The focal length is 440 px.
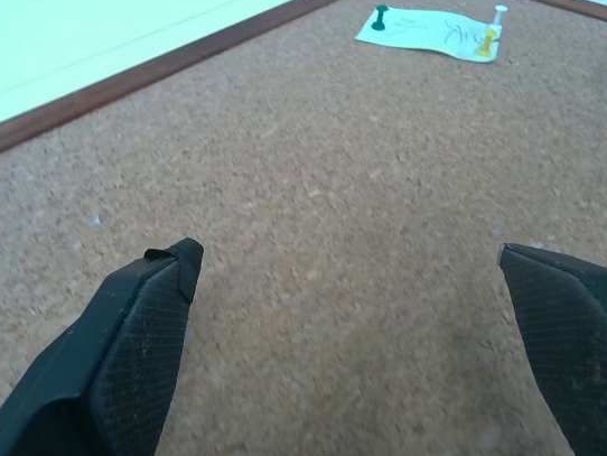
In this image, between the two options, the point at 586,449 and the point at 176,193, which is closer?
the point at 586,449

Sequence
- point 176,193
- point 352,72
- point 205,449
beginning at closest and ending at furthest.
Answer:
1. point 205,449
2. point 176,193
3. point 352,72

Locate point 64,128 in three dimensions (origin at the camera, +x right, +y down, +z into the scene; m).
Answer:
(-0.103, -0.043, 0.192)

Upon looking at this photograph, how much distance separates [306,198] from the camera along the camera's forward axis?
6.32 inches

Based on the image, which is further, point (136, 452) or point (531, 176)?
point (531, 176)

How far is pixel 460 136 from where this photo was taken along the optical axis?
18.4 centimetres

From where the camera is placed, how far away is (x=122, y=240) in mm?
150

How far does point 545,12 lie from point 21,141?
0.298 m

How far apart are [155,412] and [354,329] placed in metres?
0.063

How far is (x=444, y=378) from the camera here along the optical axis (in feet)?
0.383

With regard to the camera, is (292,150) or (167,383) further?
(292,150)

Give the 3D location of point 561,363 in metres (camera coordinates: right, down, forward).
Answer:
(0.046, 0.024, 0.077)

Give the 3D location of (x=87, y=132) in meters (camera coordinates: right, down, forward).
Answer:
(-0.092, -0.041, 0.189)

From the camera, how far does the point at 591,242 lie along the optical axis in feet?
0.477

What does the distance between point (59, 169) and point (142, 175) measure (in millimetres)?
34

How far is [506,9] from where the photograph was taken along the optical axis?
0.253m

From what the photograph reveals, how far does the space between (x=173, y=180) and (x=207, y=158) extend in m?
0.017

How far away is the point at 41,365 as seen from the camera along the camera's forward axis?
0.207 feet

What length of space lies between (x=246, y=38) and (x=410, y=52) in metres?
0.090

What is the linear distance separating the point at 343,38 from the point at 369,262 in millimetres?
156

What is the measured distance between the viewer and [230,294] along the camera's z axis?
0.135m

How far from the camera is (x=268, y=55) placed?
0.761ft

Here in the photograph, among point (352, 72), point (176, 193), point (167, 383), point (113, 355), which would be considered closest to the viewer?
point (113, 355)
